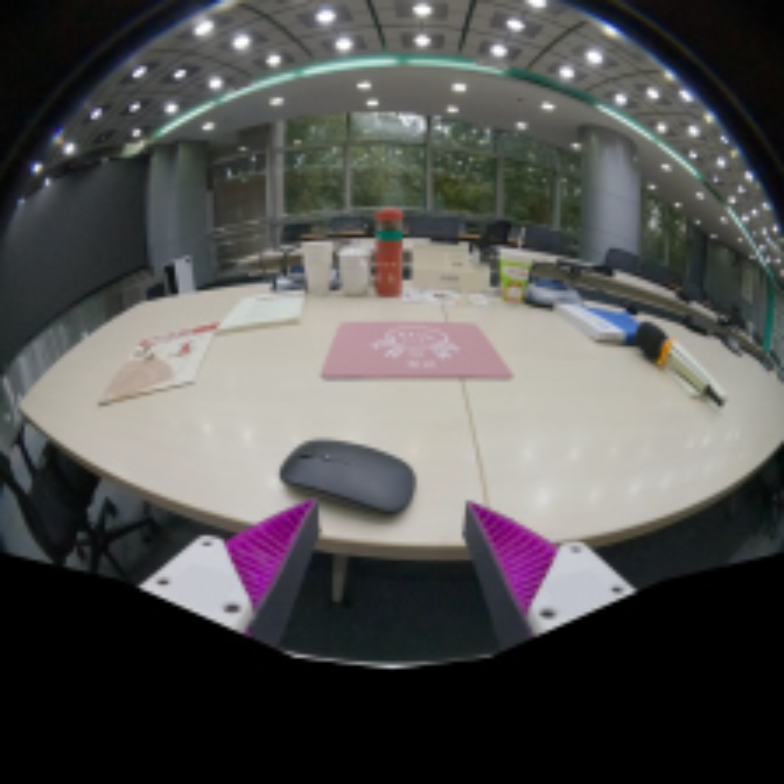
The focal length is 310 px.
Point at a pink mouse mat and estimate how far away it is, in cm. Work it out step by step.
Position in the image: (414, 351)
Endpoints: (330, 350), (495, 350)
Size in the image = 495 − 330 = 165 px
Physical size ≈ 26.0 cm
Distance = focal length × physical size ÷ size in the image = 310 × 26.0 ÷ 165 = 48.8 cm
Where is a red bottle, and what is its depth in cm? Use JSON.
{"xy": [390, 260], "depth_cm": 68.7}
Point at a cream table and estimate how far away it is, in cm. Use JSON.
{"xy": [561, 439], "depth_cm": 29.1}
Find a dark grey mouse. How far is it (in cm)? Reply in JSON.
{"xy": [348, 474], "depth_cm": 23.2}
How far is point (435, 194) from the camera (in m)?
4.470
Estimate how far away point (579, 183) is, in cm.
402.3
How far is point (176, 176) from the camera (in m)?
2.812
